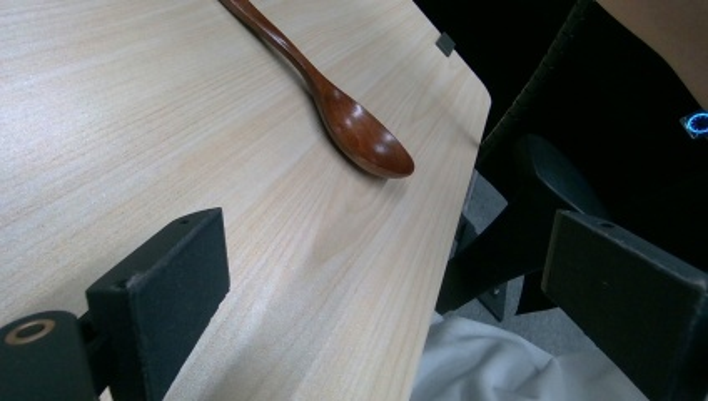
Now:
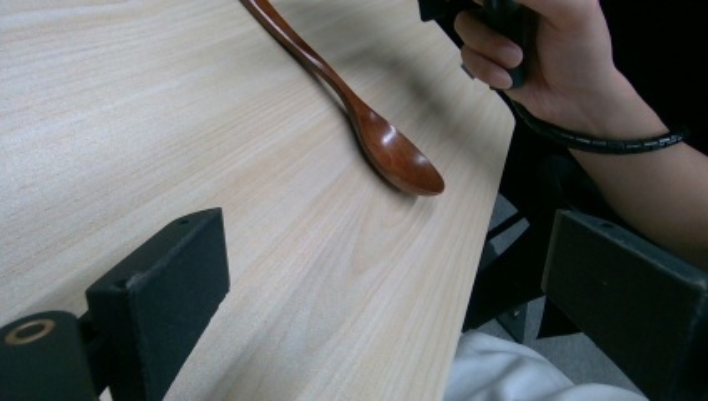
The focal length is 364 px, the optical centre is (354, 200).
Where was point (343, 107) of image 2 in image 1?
[305, 86]
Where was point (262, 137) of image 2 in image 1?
[213, 118]
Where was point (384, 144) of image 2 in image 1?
[351, 125]
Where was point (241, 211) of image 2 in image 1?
[187, 198]
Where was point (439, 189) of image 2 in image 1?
[410, 171]
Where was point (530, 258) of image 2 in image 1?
[506, 238]
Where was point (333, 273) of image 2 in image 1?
[292, 262]
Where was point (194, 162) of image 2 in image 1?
[131, 146]
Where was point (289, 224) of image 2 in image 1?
[243, 212]
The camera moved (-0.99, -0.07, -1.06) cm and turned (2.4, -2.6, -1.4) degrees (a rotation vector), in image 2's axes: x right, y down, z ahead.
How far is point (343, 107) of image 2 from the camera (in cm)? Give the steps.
Same point in image 1: (305, 86)
Lens distortion: small
Corrected for the turn = (305, 86) rotated by (-2.4, 2.6, 1.4) degrees = (325, 102)
Parallax in x = 325 - 343 = -18 px
Pixels from centre = 325 - 354 = -29 px
Depth = (focal length * move right - pixels from centre * move ahead) / parallax = (364 * (-0.99) - (-29) * (-1.06)) / (-18) = (-360.36 - 30.74) / (-18) = -391.1 / (-18) = 21.7 cm
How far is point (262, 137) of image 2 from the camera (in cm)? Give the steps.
Same point in image 1: (213, 118)
Lens distortion: small
Corrected for the turn = (213, 118) rotated by (-2.4, 2.6, 1.4) degrees = (235, 132)
Parallax in x = 235 - 262 = -27 px
Pixels from centre = 235 - 354 = -119 px
Depth = (focal length * move right - pixels from centre * move ahead) / parallax = (364 * (-0.99) - (-119) * (-1.06)) / (-27) = (-360.36 - 126.14) / (-27) = -486.5 / (-27) = 18.0 cm
